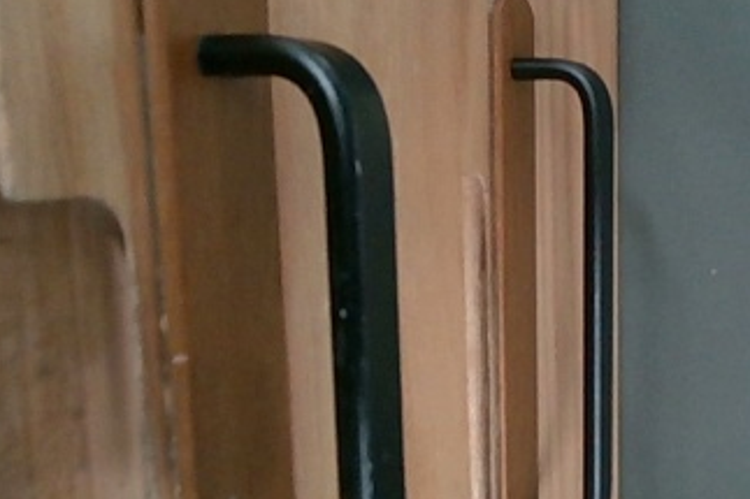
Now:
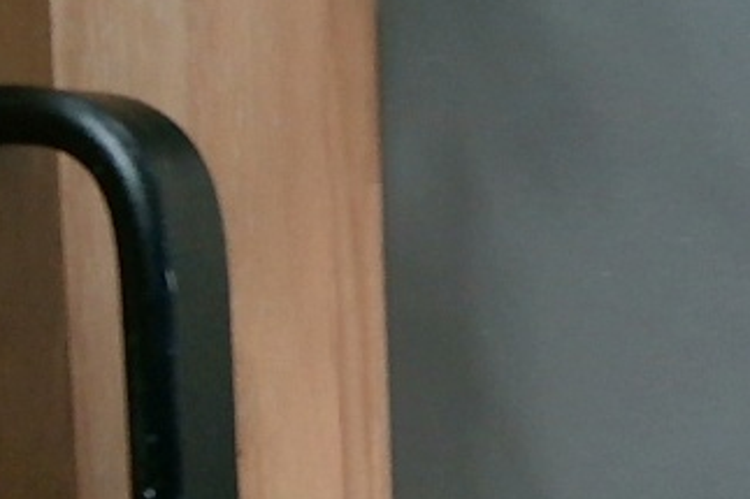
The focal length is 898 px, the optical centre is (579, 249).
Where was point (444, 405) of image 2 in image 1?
[670, 339]
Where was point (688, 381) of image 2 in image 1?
out of view
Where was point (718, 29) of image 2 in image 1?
out of view
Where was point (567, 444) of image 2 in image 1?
out of view
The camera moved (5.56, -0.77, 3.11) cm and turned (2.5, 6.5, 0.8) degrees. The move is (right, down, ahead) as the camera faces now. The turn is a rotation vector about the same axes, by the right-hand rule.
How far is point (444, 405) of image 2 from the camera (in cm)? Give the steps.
Match in image 1: (670, 339)
Lens distortion: small
With the camera's turn undone = (670, 339) rotated by (-2.5, -6.5, -0.8) degrees = (570, 378)
Disparity in x = 570 - 444 = 126 px
Pixels from centre = 570 - 579 = -9 px
Depth = (focal length * move right - pixels from centre * move ahead) / disparity = (898 * 5.56 - (-9) * 3.11) / 126 = (4992.88 - (-27.99)) / 126 = 5020.87 / 126 = 39.8 cm
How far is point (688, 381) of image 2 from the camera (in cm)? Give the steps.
Match in image 1: out of view, so can't triangulate
Depth ~ 37.5 cm
